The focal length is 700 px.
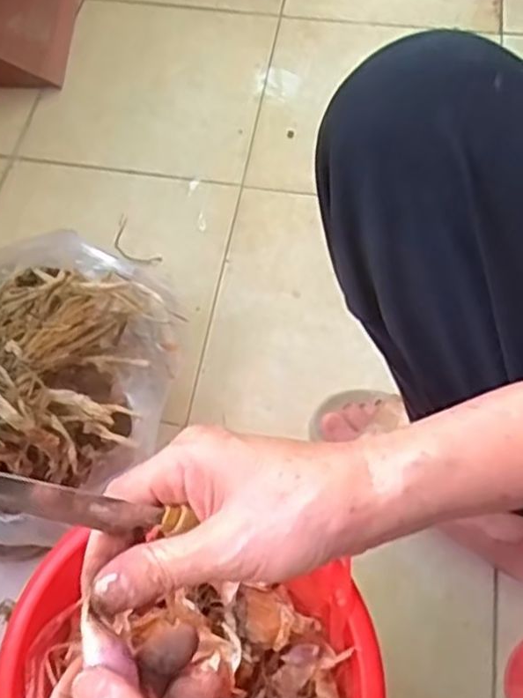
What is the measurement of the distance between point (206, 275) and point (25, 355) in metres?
0.264

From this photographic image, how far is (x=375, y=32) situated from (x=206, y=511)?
0.810 metres

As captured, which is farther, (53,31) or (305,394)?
(53,31)

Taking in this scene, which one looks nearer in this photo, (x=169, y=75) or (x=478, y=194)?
(x=478, y=194)

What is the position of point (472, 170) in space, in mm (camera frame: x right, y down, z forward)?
(96, -81, 316)

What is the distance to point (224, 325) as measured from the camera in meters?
0.747

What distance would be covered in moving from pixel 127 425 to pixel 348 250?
0.316 metres

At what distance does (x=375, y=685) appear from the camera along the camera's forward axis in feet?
1.423

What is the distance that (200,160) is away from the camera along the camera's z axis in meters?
0.850

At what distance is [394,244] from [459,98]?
7.4 centimetres

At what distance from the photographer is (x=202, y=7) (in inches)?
38.48

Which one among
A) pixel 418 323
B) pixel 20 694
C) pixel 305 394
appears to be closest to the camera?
pixel 418 323

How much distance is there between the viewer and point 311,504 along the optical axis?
0.273 m

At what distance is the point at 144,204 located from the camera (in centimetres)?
81.9

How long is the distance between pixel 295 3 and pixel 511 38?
30.3 cm

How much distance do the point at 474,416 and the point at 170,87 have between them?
2.423 ft

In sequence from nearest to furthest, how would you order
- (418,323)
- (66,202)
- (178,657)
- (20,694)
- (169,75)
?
(178,657)
(418,323)
(20,694)
(66,202)
(169,75)

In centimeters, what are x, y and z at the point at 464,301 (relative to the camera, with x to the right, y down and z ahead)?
(9.7, -2.3, 34.0)

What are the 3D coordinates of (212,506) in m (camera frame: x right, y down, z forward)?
(-0.020, 0.062, 0.288)

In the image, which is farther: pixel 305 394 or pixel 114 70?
pixel 114 70

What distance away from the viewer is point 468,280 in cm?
33.5

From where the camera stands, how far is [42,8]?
38.00 inches

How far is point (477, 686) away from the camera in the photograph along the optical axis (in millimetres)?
626
